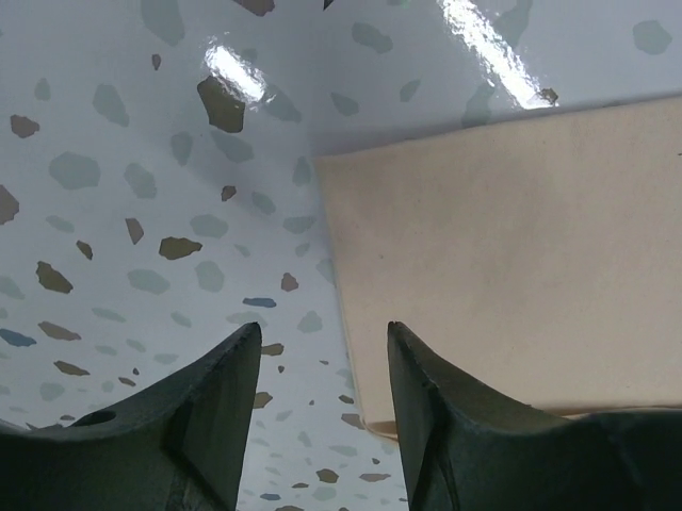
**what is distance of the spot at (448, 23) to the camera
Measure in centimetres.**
13.2 centimetres

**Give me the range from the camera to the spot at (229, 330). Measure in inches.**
8.5 inches

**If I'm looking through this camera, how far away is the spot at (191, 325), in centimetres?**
21.4 centimetres

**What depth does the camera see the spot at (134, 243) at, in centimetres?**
18.5 centimetres

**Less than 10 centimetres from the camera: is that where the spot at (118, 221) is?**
No

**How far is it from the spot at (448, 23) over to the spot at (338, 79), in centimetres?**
3.9 centimetres

